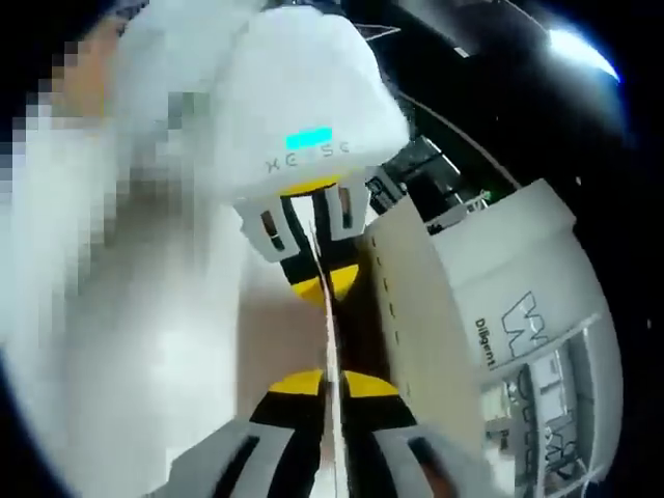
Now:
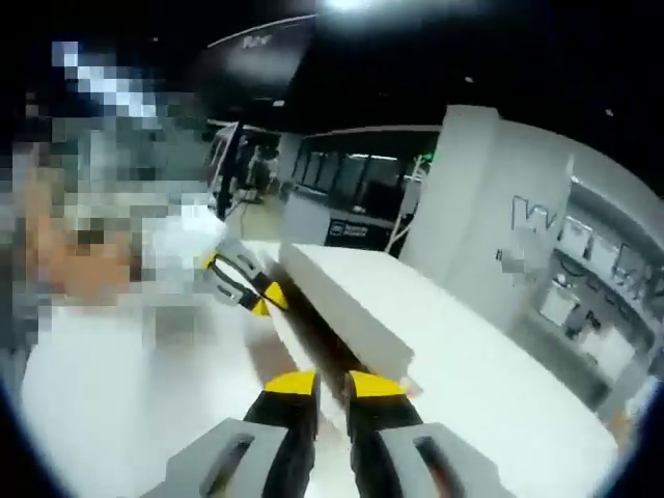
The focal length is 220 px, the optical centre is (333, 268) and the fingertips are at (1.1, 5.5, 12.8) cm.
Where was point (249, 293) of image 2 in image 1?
[307, 256]
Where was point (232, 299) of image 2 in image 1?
[278, 253]
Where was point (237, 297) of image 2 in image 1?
[286, 254]
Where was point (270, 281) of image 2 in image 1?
[351, 261]
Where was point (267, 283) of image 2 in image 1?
[344, 261]
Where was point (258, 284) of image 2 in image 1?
[330, 254]
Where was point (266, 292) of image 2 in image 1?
[333, 271]
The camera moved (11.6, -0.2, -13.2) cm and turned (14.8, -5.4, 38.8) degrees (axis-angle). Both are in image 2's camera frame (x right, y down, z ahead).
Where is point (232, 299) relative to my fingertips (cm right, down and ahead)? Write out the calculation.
Same point in image 1: (278, 253)
Lens distortion: too large to triangulate
Estimated depth ≈ 25.5 cm
Right of the camera ≈ -12.6 cm
Down from the camera ≈ 3.8 cm
Offset = (right, down, depth) − fingertips = (-12.6, 3.8, 25.5) − (1.1, 5.5, 12.8) = (-13.7, -1.7, 12.7) cm
Is that point where the fingertips would close? no
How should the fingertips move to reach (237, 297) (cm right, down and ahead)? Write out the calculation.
Same point in image 1: (286, 254)
Lens distortion: too large to triangulate
Estimated depth ≈ 25.8 cm
Right of the camera ≈ -12.1 cm
Down from the camera ≈ 3.6 cm
Offset = (right, down, depth) − fingertips = (-12.1, 3.6, 25.8) − (1.1, 5.5, 12.8) = (-13.2, -1.9, 13.0) cm
Is that point where the fingertips would close? no
